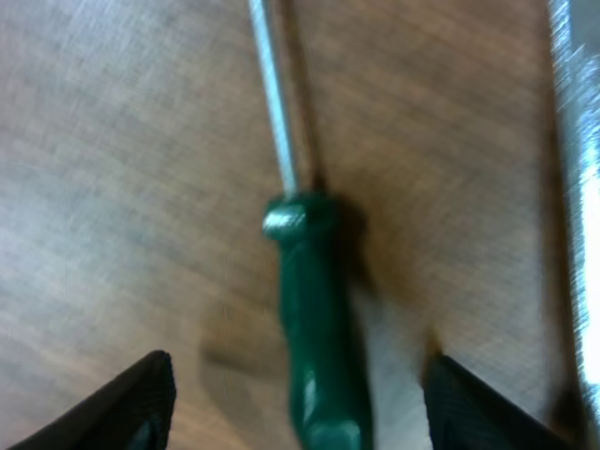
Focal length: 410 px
alignment move for the green handle at x=331, y=410? (in mm) Digits only. Use signs: + is right and down.
(+7, +3)
What depth would a depth sensor at the camera report for the green handle at x=331, y=410? (in mm) Digits only.
88
